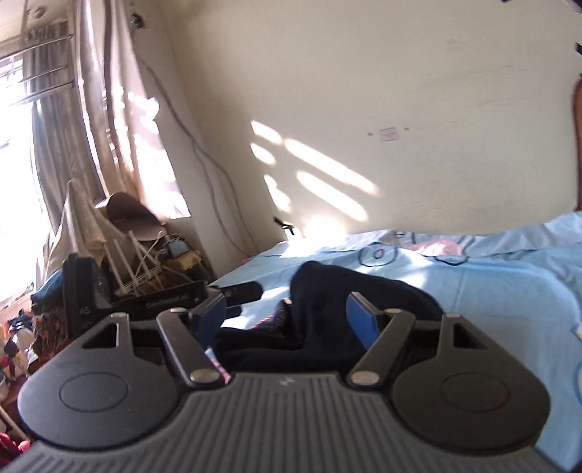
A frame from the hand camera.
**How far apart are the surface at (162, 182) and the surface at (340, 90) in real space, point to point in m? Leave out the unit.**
0.640

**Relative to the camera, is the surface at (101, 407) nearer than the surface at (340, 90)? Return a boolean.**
true

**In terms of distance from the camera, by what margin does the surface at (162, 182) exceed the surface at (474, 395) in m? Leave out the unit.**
0.762

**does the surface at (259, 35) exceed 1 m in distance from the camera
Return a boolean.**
false

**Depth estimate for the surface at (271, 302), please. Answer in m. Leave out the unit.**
0.457

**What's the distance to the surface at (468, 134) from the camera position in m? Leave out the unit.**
0.311

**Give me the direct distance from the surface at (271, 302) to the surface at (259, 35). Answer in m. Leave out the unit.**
0.573

